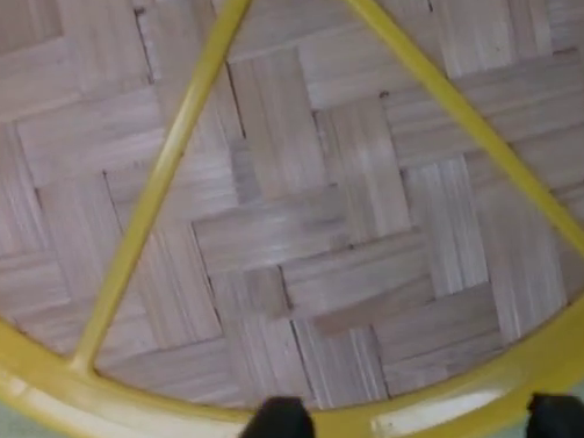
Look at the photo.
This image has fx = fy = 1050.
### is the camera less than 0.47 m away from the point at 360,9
Yes

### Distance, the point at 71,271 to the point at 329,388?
distance from the point at 71,271 to the point at 329,388 is roughly 0.06 m

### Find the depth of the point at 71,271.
From the viewpoint of this photo, the point at 71,271 is 0.22 m away.

